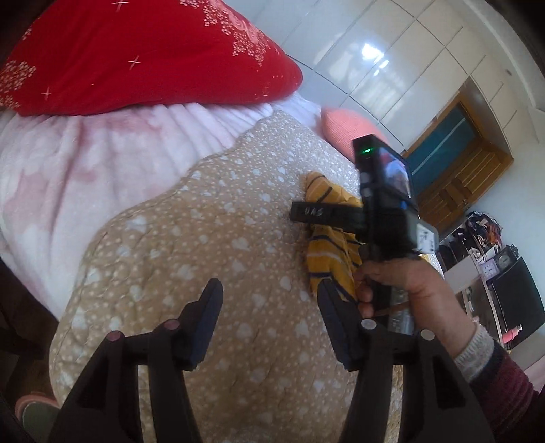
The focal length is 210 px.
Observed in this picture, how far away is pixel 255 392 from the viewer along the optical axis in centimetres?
12.7

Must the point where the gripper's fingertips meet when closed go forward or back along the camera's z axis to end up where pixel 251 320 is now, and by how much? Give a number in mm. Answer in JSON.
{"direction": "forward", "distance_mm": 27}

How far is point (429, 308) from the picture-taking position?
128 mm

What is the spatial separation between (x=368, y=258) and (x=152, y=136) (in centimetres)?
30.3

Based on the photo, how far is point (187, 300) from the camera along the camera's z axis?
0.140m

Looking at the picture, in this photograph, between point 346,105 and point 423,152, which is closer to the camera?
point 346,105

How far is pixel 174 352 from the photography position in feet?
0.204

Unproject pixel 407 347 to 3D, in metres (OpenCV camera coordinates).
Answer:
(0.056, 0.048, 0.061)

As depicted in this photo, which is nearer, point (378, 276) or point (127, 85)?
point (378, 276)

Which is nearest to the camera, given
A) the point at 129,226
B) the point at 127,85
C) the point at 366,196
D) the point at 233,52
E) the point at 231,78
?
the point at 129,226

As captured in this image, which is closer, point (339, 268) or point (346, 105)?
point (339, 268)

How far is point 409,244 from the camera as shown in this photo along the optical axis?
0.127 metres

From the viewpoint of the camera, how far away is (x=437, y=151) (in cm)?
233.5

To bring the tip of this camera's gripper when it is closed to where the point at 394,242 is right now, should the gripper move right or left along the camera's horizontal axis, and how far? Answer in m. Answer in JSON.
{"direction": "right", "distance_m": 0.094}

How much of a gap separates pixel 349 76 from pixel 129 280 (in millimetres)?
2297

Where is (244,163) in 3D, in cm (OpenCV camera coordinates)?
(-3.8, -9.6, 29.6)

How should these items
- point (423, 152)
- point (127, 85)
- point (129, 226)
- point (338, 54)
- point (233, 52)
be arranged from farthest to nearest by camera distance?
point (423, 152) → point (338, 54) → point (233, 52) → point (127, 85) → point (129, 226)

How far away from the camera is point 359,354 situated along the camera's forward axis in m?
0.063

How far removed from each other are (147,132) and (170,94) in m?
0.091

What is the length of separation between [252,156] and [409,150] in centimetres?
302.2

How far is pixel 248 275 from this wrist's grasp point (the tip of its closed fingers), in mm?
57

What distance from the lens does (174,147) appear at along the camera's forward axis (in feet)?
0.809

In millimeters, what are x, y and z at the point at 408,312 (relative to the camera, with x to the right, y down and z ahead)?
(119, 72, 140)

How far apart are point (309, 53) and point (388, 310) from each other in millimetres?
2286

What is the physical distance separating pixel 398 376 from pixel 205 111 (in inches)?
21.00

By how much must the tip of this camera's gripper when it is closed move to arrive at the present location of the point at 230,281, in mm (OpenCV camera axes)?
(-33, 10, 38)

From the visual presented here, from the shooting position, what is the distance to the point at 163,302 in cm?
13.0
